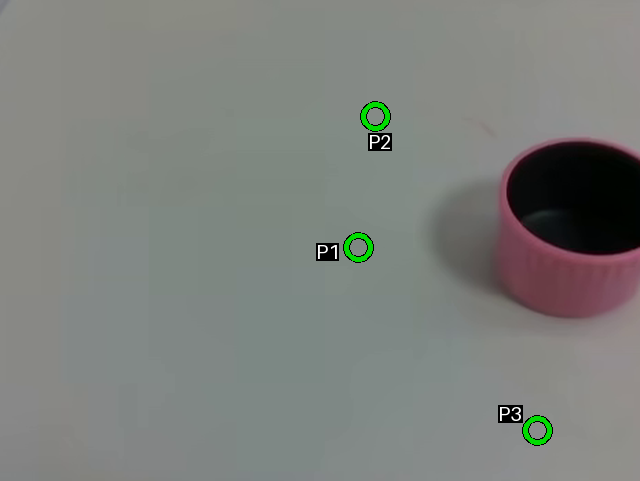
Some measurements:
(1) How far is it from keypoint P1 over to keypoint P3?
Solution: I'd say 5.8 inches.
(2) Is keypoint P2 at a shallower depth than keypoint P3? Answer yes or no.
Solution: no
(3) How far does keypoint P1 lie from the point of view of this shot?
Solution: It's roughly 19.2 inches from the lens.
